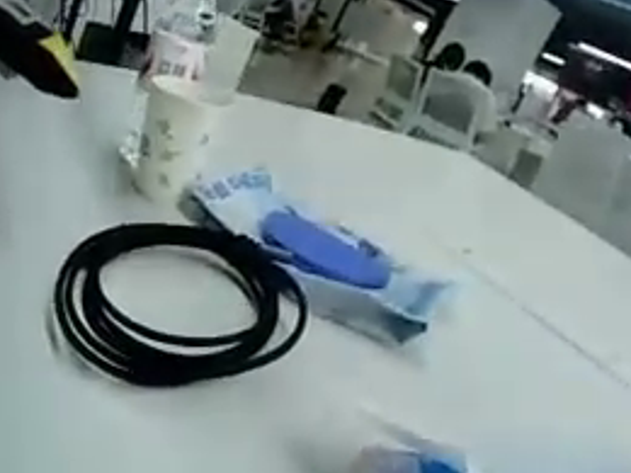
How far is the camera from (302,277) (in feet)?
1.109

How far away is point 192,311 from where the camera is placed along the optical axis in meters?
0.296

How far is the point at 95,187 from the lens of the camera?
1.273 ft

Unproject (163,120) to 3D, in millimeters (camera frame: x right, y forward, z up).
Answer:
(-118, 367, 83)

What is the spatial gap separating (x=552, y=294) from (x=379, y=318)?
0.957 feet

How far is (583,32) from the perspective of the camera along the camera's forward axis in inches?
178.21

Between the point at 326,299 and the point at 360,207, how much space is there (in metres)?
0.245

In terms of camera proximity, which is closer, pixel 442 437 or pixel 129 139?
pixel 442 437

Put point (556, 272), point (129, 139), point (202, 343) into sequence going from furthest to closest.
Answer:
point (556, 272) → point (129, 139) → point (202, 343)

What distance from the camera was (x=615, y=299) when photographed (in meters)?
0.588

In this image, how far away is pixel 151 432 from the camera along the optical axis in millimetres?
208

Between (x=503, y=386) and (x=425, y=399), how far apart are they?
0.072 m

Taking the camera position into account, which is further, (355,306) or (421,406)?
(355,306)

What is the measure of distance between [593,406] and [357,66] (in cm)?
489.1

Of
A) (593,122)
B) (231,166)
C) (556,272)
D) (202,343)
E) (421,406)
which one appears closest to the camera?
(202,343)

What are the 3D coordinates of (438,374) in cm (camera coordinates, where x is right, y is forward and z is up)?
(7.6, 31.6, -8.8)

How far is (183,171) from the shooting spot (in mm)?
389

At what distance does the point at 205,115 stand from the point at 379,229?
0.231 meters

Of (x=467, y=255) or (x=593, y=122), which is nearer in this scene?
(x=467, y=255)

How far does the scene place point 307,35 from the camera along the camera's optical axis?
507.0 cm

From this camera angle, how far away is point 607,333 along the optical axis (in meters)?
0.474

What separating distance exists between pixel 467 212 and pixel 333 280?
412 millimetres

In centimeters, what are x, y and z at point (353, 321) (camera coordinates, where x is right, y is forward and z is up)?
(2.4, 33.6, -5.5)
